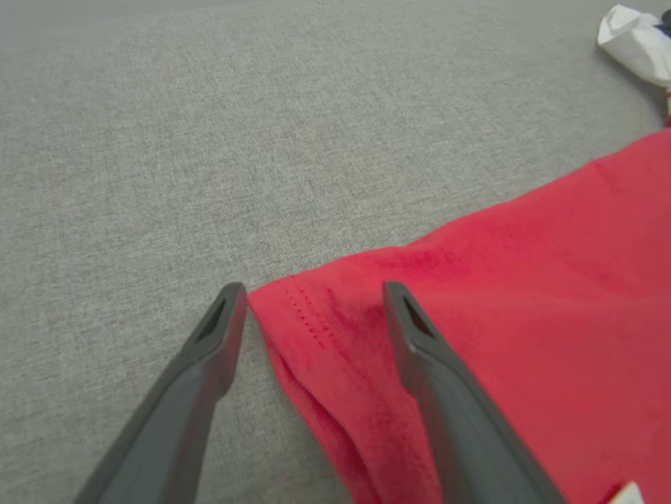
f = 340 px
The image puts pixel column 154, row 193 at a depth of 13.3 centimetres.
Looking through the camera, the red cloth at column 541, row 267 is about 13.8 centimetres away.
Pixel column 104, row 124 sits 14.8 centimetres from the camera.
Judging by eye, pixel column 558, row 372 is 11.6 centimetres from the camera.
The straight-line distance between pixel column 104, row 124 and the red cloth at column 541, row 267 is 19.5 centimetres.
